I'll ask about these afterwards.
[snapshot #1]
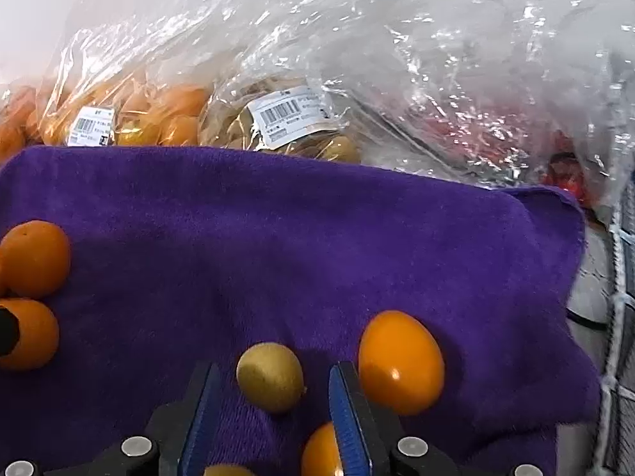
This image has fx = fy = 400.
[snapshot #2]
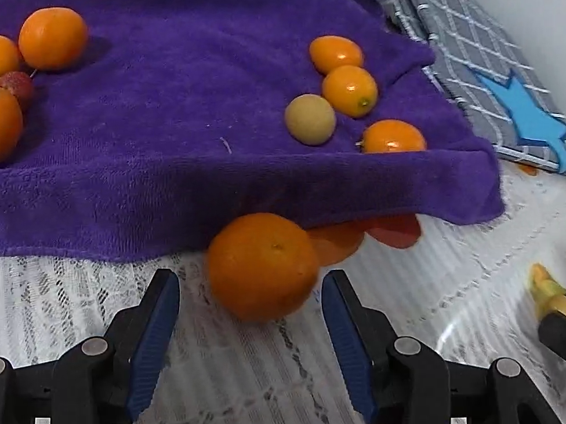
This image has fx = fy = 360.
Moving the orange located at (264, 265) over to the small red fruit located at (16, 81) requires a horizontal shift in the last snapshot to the left.
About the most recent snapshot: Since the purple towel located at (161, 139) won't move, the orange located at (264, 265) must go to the left in the image to meet it.
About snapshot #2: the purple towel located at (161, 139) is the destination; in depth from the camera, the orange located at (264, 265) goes farther
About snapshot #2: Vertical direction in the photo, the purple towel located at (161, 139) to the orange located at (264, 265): down.
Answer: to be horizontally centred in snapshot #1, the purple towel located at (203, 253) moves right.
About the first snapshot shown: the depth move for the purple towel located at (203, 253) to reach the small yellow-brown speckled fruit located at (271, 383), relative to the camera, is closer
